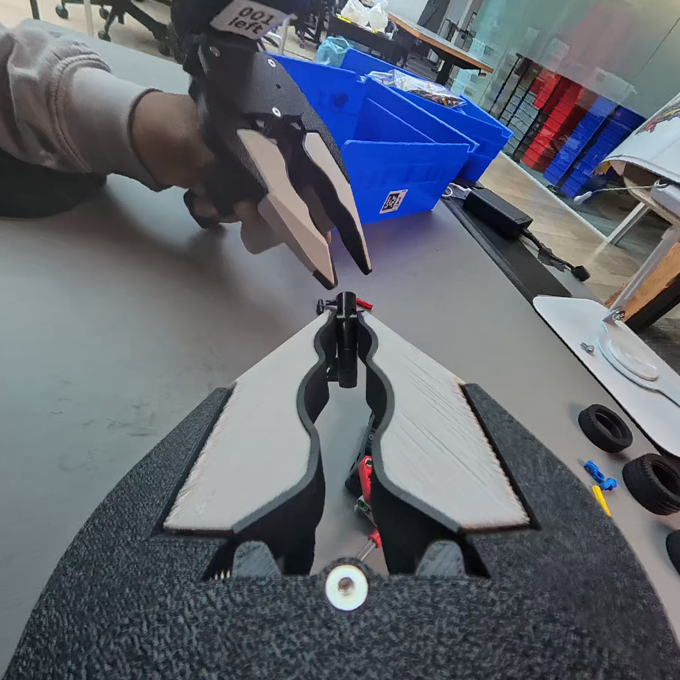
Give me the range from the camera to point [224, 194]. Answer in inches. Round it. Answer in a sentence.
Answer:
The estimated depth of point [224, 194] from the camera is 10 in.
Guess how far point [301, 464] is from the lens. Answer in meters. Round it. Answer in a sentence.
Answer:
From where the picture was taken, point [301, 464] is about 0.07 m away.
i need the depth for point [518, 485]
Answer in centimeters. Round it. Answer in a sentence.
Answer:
Looking through the camera, point [518, 485] is about 7 cm away.
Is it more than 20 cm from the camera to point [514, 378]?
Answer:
Yes.
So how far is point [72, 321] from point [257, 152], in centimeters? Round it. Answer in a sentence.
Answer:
The direct distance between point [72, 321] and point [257, 152] works out to 15 cm.
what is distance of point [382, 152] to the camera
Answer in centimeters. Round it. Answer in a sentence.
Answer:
Point [382, 152] sits 36 cm from the camera.
